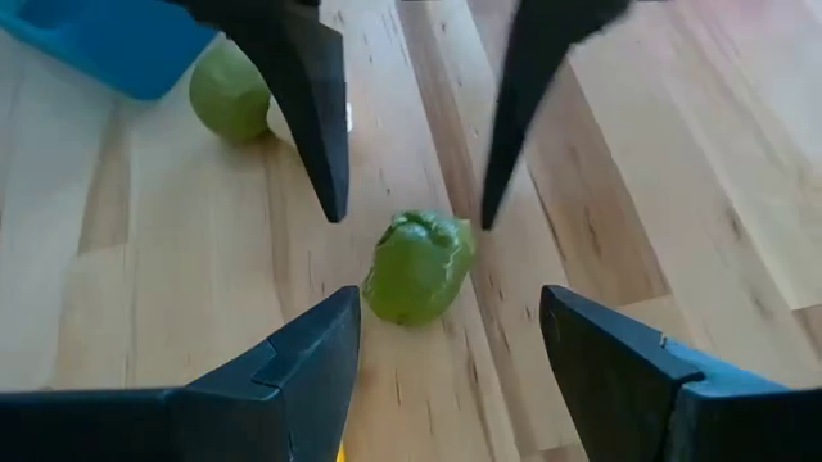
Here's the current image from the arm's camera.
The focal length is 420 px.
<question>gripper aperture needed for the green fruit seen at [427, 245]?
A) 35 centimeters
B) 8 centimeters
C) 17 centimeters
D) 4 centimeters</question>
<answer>D</answer>
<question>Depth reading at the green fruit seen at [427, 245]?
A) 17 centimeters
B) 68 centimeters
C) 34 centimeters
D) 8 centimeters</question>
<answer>A</answer>
